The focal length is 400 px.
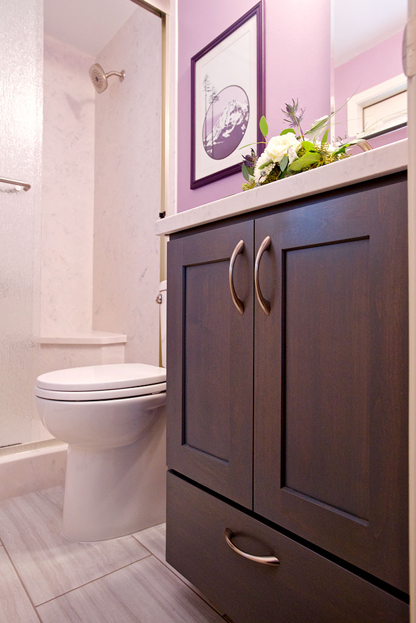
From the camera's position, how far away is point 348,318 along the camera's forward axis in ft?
1.94

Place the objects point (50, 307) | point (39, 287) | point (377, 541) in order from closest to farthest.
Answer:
point (377, 541)
point (39, 287)
point (50, 307)

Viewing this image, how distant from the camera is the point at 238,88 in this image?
1.51 meters

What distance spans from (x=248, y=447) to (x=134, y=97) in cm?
210

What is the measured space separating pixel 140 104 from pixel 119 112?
0.89 ft

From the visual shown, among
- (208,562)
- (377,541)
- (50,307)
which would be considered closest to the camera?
(377,541)

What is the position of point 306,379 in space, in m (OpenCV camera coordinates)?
(0.16, 0.11, 0.65)

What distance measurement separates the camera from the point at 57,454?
1.68m

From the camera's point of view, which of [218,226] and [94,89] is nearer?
[218,226]

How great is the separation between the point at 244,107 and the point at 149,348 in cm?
115

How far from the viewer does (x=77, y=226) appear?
2594mm

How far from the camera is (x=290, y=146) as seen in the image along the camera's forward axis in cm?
83

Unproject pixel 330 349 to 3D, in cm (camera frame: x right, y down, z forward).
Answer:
(19, 6, 61)

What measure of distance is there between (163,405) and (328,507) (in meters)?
0.77

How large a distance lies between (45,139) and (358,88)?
1998 millimetres

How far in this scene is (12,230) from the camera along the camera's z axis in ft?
5.39

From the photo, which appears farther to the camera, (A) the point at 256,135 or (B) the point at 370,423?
(A) the point at 256,135

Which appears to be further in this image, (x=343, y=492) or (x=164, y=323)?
(x=164, y=323)

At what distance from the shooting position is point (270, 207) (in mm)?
726

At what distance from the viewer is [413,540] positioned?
14.9 inches

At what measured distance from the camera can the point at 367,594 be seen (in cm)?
56

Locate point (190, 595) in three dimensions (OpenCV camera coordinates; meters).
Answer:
(-0.04, 0.70, 0.99)

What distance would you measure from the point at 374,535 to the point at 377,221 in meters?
0.43
